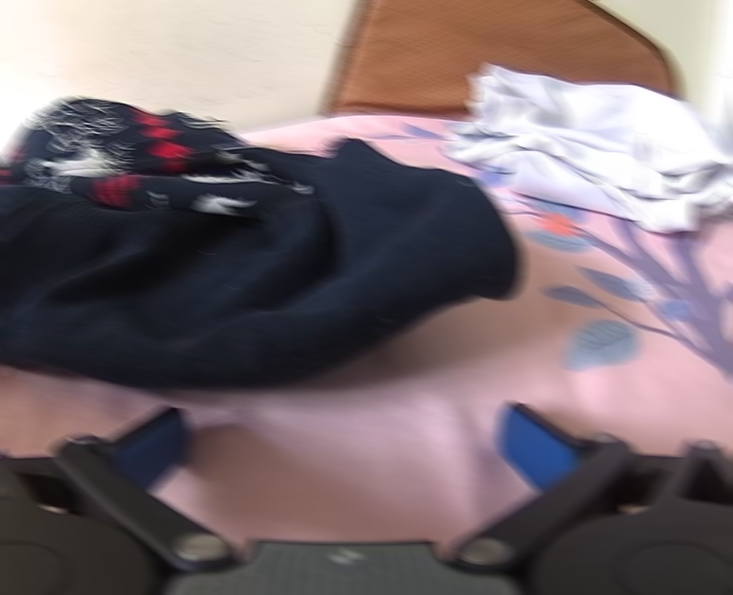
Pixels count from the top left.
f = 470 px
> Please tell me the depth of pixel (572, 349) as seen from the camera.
189 millimetres
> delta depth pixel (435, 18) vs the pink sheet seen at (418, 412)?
213 millimetres
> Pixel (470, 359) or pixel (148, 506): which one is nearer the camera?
Pixel (148, 506)
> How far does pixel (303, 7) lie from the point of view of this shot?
376 millimetres
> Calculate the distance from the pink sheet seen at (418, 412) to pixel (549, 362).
63 millimetres
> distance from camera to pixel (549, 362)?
183 millimetres
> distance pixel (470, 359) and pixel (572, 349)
48 millimetres
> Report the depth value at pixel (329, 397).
162 millimetres
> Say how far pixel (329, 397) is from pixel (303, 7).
373 millimetres
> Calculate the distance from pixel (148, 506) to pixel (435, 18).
431 millimetres
